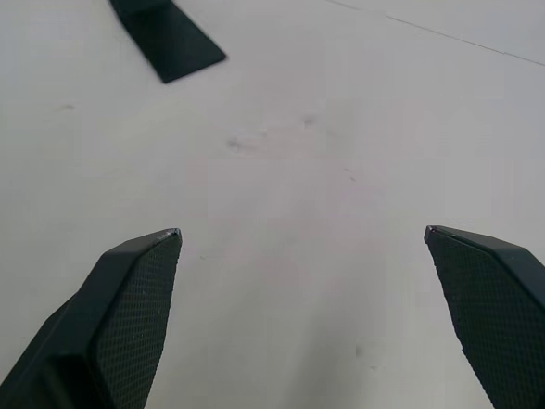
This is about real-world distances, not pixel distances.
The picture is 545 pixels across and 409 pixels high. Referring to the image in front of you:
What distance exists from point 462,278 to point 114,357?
0.246ft

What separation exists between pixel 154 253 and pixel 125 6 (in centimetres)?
30.2

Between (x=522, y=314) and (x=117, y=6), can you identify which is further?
(x=117, y=6)

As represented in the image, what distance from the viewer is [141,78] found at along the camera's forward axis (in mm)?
269

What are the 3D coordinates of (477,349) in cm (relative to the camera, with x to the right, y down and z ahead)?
(4.4, 3.1, 7.9)

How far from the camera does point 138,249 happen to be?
77 millimetres

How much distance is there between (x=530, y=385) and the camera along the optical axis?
0.063 metres

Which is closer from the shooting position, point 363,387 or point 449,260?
point 449,260

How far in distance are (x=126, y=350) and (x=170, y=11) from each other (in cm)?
32.2

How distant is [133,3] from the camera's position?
0.306 m

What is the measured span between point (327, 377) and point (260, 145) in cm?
14.3

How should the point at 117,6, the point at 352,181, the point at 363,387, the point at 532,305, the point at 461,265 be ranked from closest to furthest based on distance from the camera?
the point at 532,305, the point at 461,265, the point at 363,387, the point at 352,181, the point at 117,6

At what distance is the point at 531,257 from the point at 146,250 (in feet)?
0.257

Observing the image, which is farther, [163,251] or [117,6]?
[117,6]

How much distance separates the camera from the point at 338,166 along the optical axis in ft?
0.734

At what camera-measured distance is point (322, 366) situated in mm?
143

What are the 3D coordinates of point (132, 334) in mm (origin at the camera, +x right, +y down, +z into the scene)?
(-26, 24, 67)

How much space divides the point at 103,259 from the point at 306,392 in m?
0.098

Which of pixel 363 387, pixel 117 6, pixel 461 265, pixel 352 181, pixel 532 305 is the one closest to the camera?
pixel 532 305

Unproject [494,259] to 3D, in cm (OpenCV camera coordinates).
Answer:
(4.4, 1.1, 7.3)

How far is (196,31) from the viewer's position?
30.0 centimetres

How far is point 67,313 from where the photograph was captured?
60mm

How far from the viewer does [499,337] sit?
71 mm
